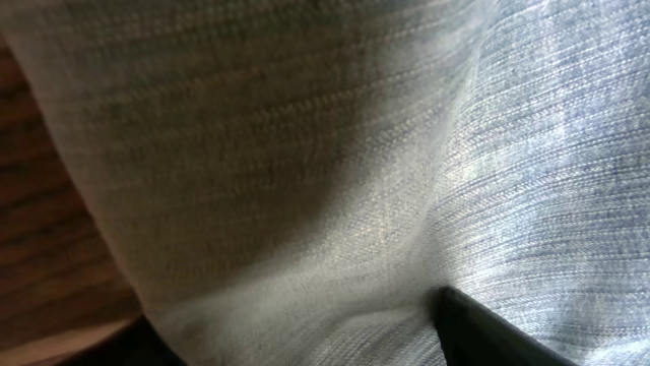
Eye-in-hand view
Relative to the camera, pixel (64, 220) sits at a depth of 7 centimeters.
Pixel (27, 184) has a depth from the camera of 7 centimeters.
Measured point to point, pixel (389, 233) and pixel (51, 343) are 9 centimeters apart.
